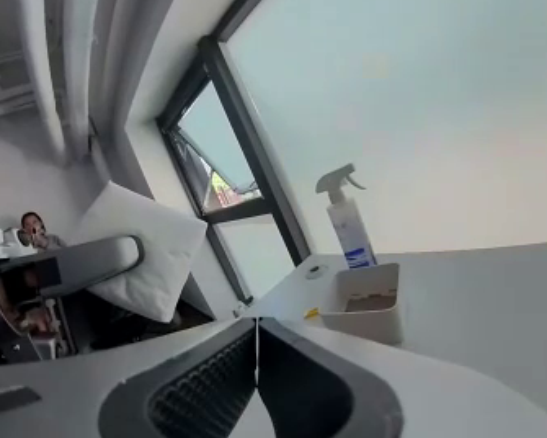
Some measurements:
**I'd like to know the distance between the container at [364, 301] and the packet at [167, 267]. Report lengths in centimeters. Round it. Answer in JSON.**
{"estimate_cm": 39}

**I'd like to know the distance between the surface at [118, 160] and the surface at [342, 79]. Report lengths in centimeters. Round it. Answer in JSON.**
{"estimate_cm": 218}

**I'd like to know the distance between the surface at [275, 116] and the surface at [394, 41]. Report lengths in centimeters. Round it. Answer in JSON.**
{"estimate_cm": 60}

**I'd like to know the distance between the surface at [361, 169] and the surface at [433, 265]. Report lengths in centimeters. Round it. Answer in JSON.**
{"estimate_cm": 53}

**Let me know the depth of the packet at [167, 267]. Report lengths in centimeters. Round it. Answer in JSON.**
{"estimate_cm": 18}

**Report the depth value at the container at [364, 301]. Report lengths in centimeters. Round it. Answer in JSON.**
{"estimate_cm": 45}

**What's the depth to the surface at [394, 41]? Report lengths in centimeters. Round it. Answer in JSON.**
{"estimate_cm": 61}

